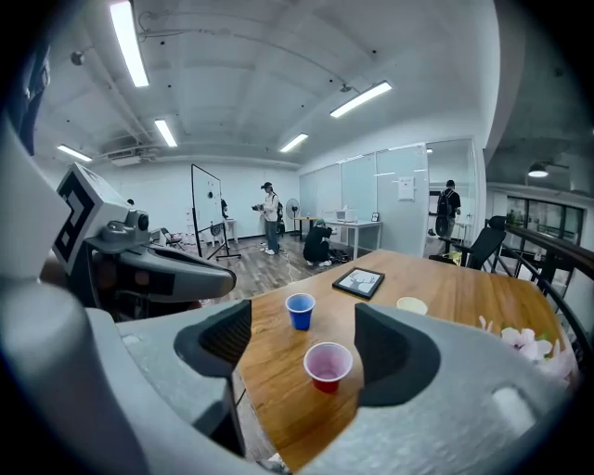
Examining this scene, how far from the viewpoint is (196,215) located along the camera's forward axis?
1.574 meters

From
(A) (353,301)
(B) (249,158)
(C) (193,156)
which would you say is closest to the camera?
(A) (353,301)

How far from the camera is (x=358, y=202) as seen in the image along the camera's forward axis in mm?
3431

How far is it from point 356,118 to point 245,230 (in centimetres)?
485.7

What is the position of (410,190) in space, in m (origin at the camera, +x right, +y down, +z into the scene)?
(2.234, -0.880, 2.345)

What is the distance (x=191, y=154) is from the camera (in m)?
3.391

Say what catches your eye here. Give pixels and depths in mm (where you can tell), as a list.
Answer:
- blue cup (300, 309)
- red cup (328, 365)
- yellow cup (410, 303): 281 mm

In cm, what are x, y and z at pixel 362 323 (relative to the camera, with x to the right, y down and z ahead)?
(3.8, 5.4, 7.3)

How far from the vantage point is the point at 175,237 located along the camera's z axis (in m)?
3.465

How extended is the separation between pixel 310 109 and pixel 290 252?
143.10 inches

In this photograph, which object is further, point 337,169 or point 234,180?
point 234,180

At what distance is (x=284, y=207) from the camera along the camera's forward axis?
5387 millimetres

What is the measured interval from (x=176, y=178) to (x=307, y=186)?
4.449 meters

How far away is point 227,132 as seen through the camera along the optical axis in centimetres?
358.0

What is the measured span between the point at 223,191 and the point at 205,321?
5089mm

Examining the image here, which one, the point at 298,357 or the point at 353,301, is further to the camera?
the point at 353,301

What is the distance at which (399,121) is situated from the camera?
2139 mm

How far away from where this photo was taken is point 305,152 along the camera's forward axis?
483.6cm
